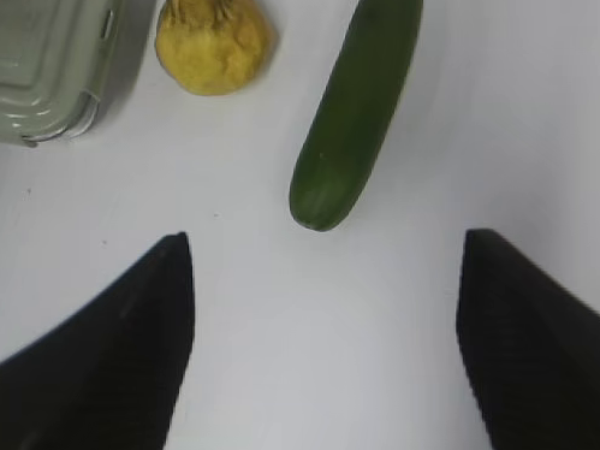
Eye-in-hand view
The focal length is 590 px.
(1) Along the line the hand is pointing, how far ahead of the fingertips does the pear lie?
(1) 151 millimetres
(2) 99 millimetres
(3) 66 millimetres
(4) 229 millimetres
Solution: 4
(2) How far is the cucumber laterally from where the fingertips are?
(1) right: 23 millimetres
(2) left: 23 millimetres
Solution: 1
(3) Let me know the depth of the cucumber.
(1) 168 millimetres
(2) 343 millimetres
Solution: 2
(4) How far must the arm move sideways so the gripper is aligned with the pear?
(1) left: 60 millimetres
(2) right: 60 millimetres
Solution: 1
